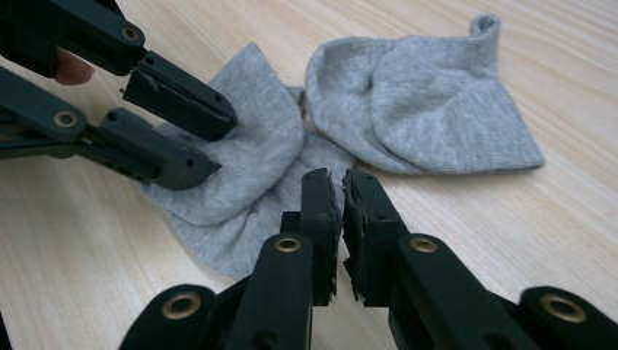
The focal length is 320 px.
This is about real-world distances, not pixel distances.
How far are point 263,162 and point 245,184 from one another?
1.1cm

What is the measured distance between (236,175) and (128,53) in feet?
0.190

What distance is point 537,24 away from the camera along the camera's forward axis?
0.173m

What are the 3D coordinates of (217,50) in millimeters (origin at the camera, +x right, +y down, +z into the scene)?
(-51, -70, 179)

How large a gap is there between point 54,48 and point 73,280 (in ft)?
0.290

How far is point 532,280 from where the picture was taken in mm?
113

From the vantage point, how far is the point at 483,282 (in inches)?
4.47

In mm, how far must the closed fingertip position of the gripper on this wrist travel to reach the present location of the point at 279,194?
20

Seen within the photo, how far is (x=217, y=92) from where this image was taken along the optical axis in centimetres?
13.3

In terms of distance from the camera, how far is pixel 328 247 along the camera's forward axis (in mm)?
73

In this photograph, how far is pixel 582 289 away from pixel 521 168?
0.153 ft

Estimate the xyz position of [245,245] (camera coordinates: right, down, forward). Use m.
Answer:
(-0.021, 0.023, 0.105)

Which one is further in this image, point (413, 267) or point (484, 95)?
point (484, 95)

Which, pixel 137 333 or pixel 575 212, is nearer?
pixel 137 333

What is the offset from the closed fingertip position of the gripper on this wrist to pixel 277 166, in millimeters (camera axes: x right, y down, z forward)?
(-20, -9, 1)

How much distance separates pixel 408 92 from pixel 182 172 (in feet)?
0.314

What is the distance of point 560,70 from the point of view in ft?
0.514

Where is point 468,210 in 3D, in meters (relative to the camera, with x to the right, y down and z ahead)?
(0.064, 0.014, 0.126)

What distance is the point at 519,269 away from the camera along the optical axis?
0.115 m

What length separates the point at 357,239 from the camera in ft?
0.246

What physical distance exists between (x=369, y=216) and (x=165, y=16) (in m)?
0.195

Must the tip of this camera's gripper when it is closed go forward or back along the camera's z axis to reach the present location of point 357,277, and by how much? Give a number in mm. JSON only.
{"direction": "back", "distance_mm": 37}

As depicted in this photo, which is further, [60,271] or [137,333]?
[60,271]

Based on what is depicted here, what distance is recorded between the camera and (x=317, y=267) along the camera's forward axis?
0.242 feet

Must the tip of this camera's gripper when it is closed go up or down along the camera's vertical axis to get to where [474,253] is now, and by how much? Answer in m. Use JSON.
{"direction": "down", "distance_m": 0.023}
